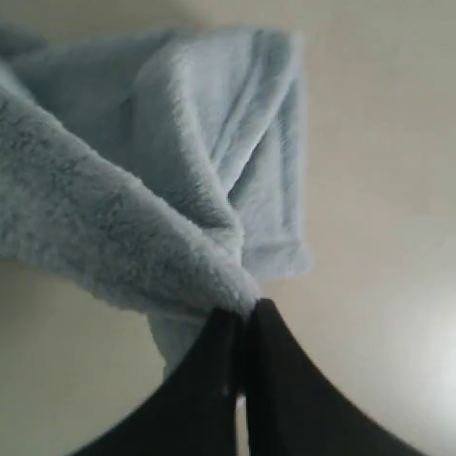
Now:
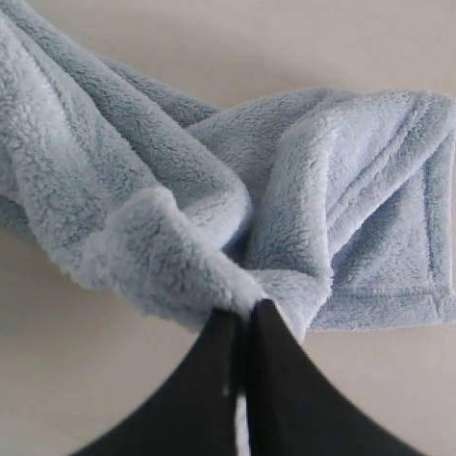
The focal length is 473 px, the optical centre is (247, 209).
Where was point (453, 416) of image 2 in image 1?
hidden
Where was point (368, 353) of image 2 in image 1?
hidden
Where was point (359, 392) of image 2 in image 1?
hidden
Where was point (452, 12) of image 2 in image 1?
out of view
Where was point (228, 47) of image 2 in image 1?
out of view
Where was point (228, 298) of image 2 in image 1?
moved
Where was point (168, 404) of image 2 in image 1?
on the gripper
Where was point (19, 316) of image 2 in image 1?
out of view
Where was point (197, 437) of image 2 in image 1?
on the gripper
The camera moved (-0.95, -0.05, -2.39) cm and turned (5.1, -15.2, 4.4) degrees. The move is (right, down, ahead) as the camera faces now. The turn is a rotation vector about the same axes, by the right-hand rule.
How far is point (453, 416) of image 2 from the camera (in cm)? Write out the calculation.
In image 1: hidden, so can't triangulate
Estimated depth ≈ 28.9 cm
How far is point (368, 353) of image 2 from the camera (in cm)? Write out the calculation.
In image 1: hidden, so can't triangulate
Estimated depth ≈ 27.9 cm
